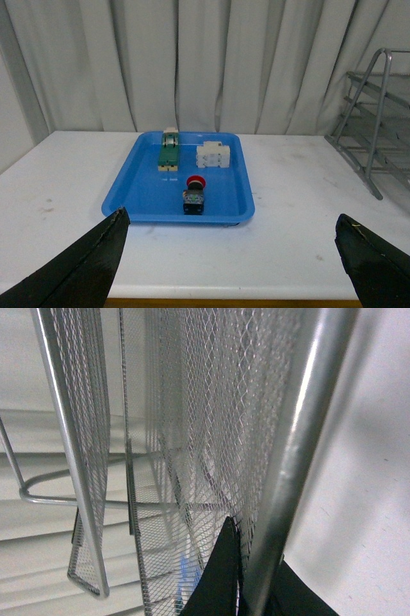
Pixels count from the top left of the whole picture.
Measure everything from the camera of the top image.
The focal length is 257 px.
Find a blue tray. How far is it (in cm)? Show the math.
Location: (128, 193)
Edges: (118, 175), (248, 179)
Span in the image = √((248 - 118)² + (179 - 175)²) = 130 px
Real span ≈ 25.9 cm
Distance from the camera = focal length × real span / span in the image = 257 × 25.9 / 130 = 51.2 cm
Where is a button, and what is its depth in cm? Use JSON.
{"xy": [194, 195], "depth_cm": 46.3}
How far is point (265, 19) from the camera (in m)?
0.575
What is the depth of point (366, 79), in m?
0.579
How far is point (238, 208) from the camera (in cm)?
48.0
